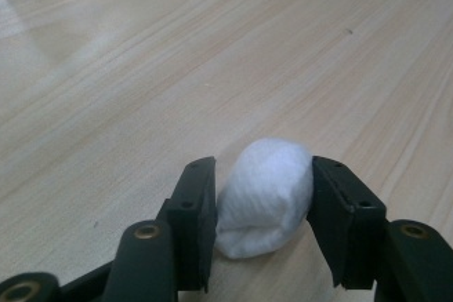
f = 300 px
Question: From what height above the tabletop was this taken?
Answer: 114 millimetres.

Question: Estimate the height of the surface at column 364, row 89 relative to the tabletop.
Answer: 0 millimetres.

